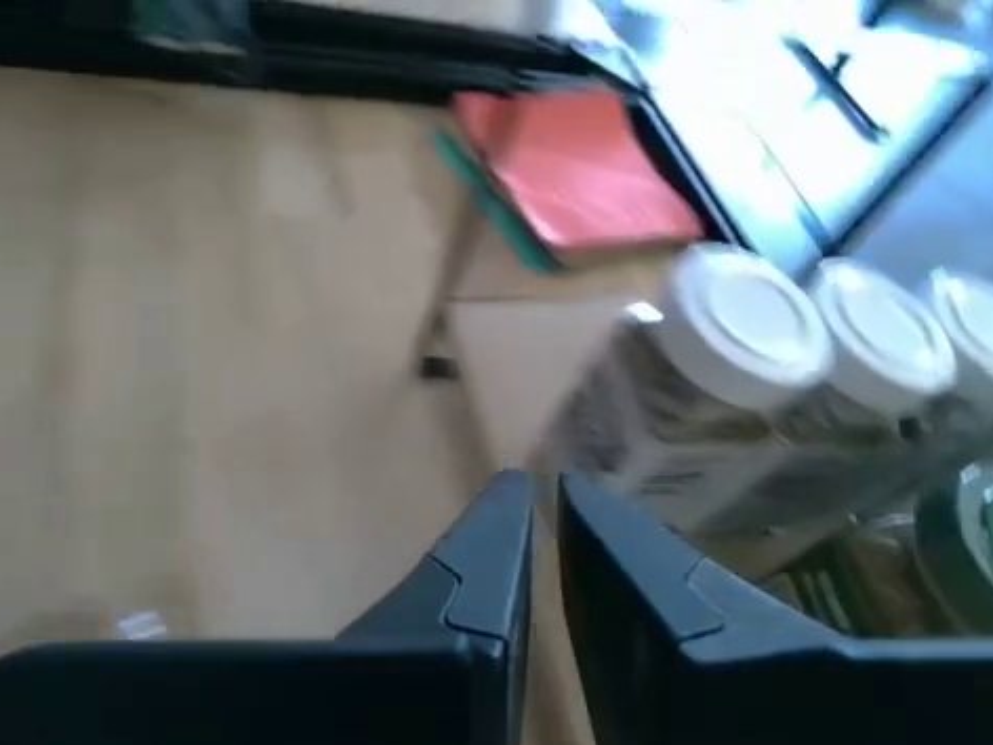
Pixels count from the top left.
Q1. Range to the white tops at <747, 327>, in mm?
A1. About 169 mm from the camera.

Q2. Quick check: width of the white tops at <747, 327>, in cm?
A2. About 4.5 cm.

